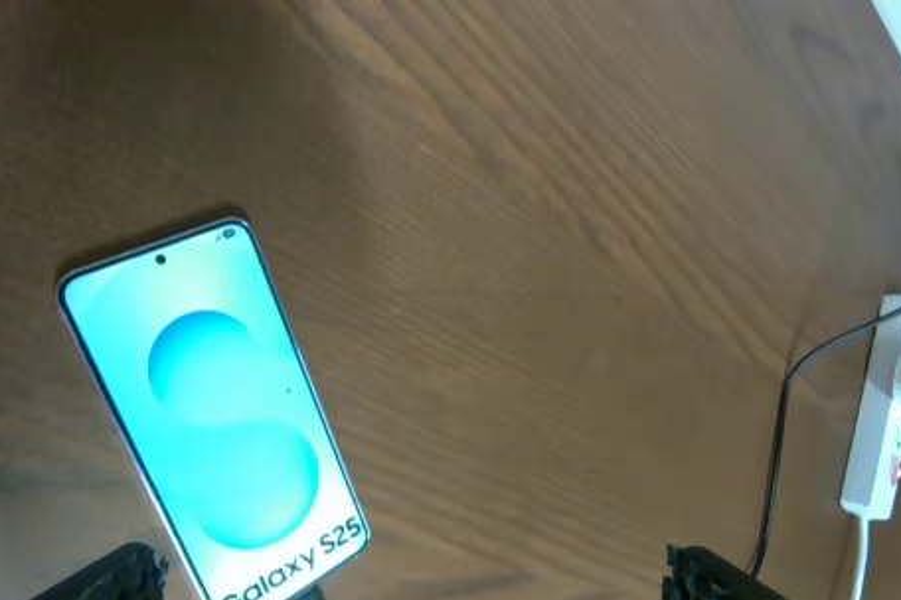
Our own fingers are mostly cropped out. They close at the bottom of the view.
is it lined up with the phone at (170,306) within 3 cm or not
Nope.

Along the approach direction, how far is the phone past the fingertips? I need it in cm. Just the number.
13.4

